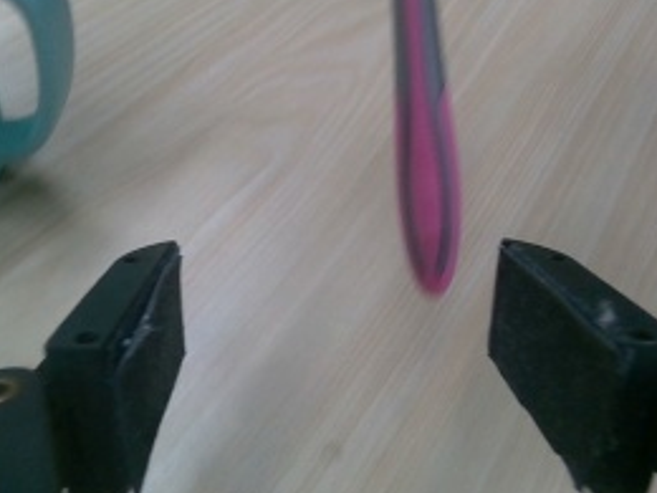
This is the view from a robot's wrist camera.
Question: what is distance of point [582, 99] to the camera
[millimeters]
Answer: 274 mm

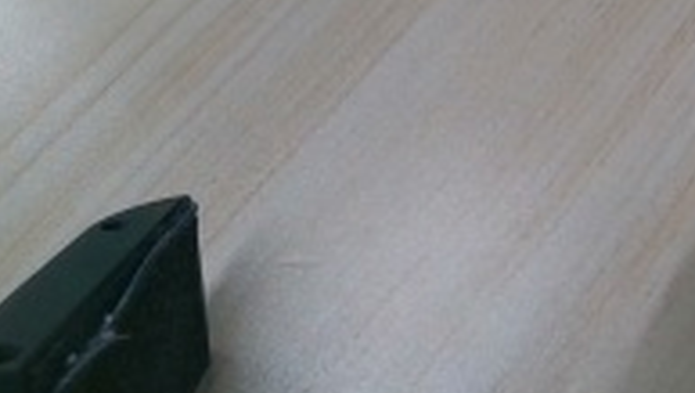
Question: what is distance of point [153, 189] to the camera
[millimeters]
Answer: 122 mm

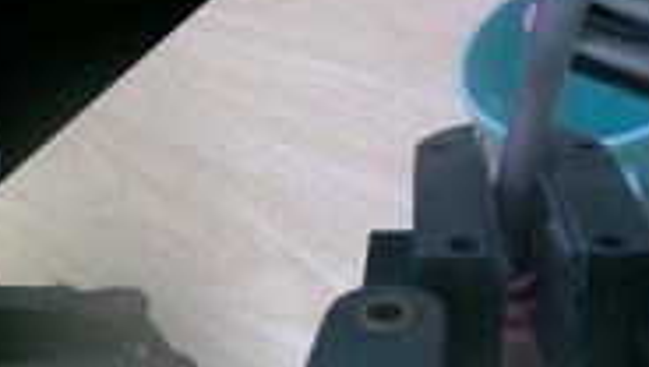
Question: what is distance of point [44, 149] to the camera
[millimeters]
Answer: 537 mm

